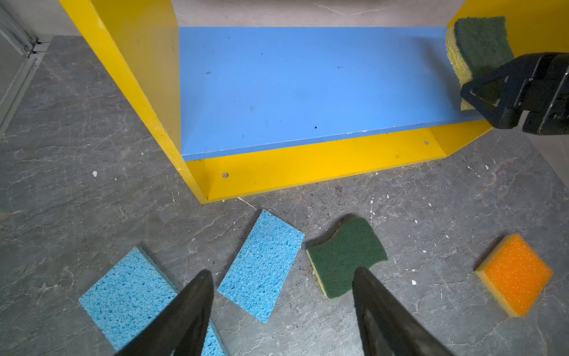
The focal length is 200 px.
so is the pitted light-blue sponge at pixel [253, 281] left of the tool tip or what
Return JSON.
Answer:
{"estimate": true}
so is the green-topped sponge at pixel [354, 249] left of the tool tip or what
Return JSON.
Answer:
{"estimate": false}
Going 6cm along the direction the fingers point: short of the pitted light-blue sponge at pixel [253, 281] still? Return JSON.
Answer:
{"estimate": true}
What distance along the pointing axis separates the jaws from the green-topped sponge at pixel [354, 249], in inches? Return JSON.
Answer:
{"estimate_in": 6.1}
